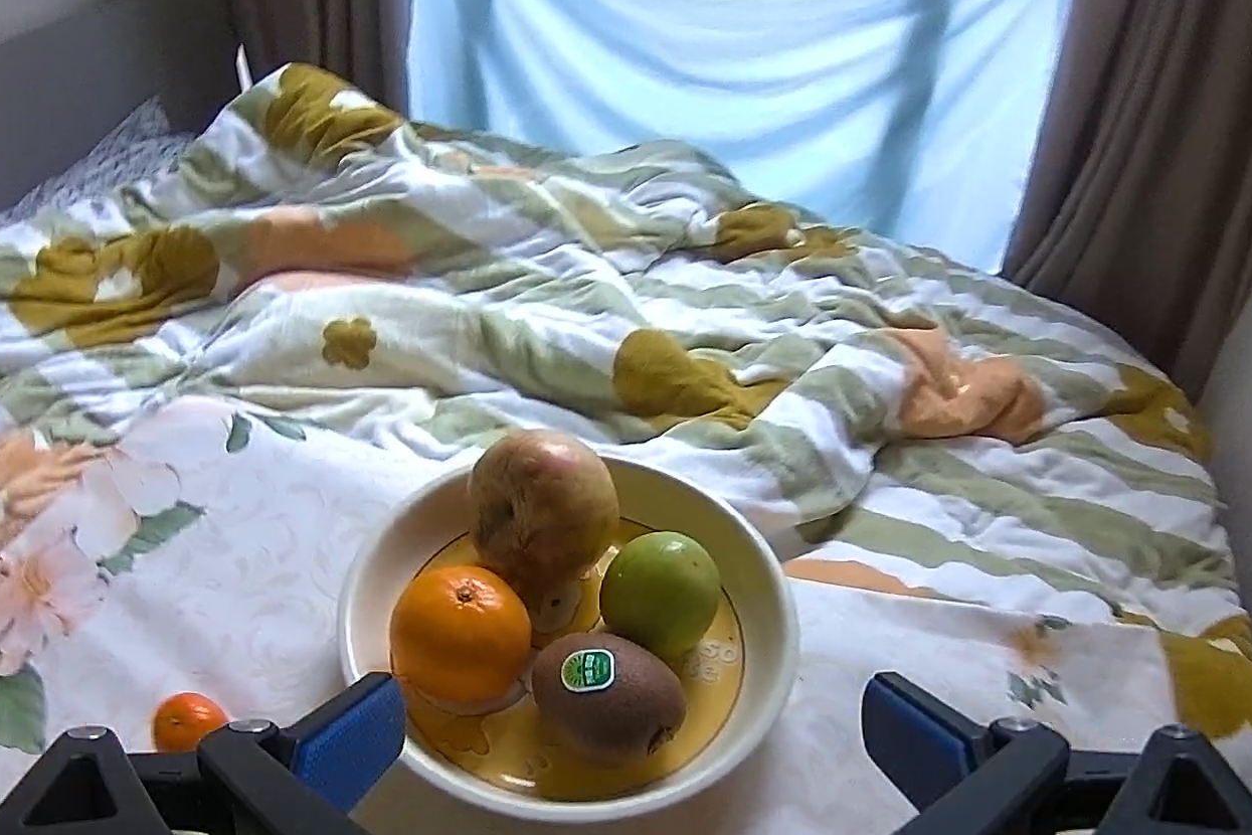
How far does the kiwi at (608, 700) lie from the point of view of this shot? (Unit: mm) 269 mm
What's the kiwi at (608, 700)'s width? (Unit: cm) 5.9 cm
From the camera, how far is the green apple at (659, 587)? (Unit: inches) 12.0 in
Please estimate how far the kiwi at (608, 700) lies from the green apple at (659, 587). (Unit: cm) 5.6 cm
